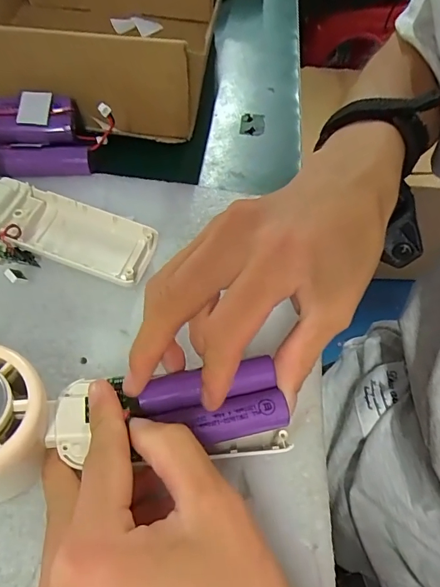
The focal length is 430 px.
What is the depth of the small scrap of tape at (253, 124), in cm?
36.2
